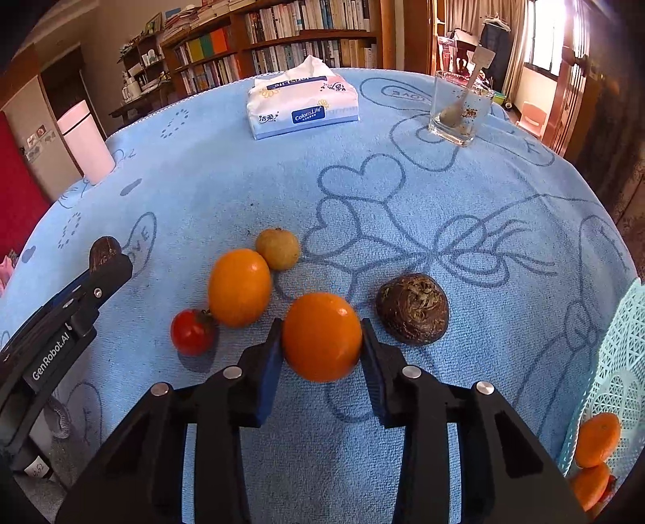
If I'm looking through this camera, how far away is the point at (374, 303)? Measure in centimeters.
13.7 cm
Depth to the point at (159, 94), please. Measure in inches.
50.1 in
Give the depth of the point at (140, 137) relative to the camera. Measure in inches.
13.1 in
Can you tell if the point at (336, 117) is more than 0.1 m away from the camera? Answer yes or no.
yes
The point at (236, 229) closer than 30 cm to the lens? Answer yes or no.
yes
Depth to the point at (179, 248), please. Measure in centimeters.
17.5 cm
